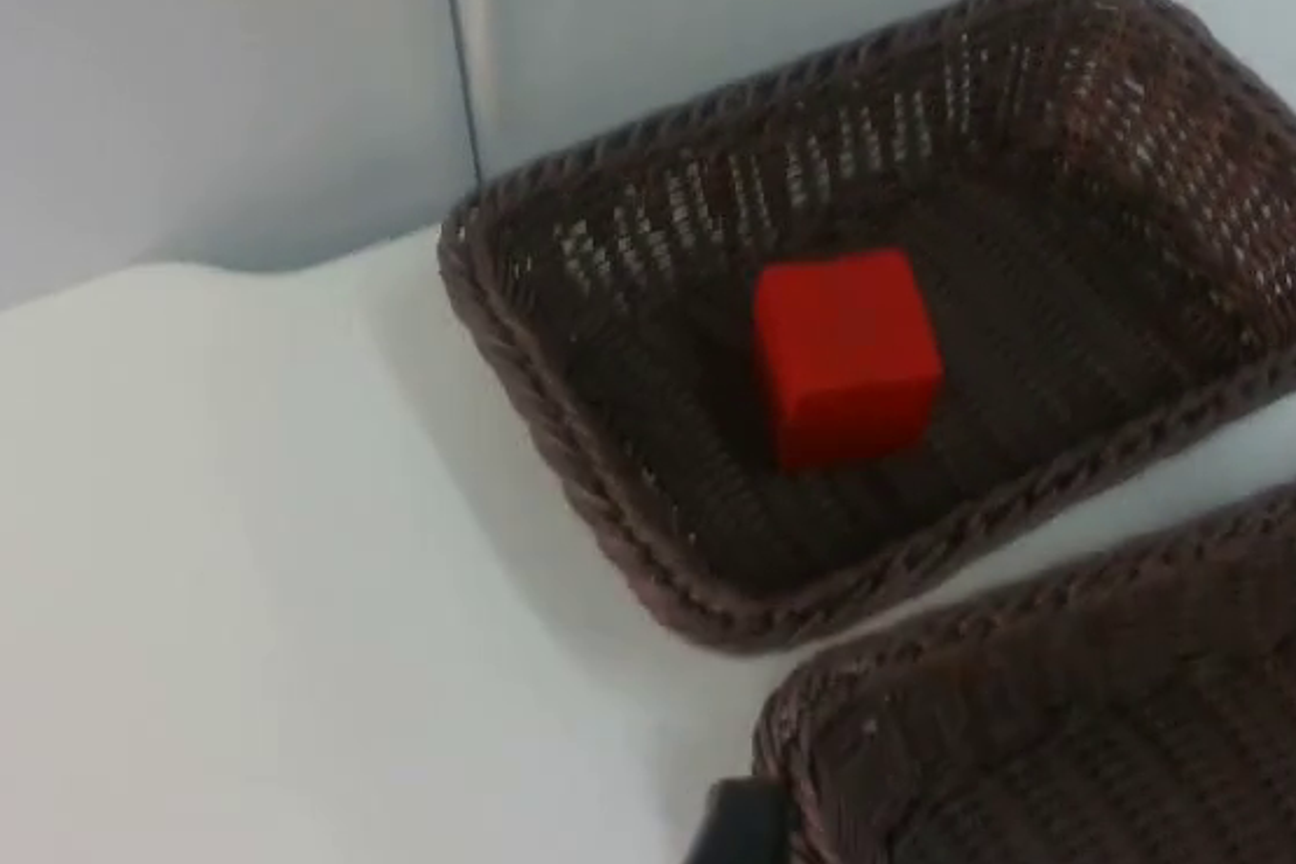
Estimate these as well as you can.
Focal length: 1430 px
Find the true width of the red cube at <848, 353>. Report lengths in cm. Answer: 5.4
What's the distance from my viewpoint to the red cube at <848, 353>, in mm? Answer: 440
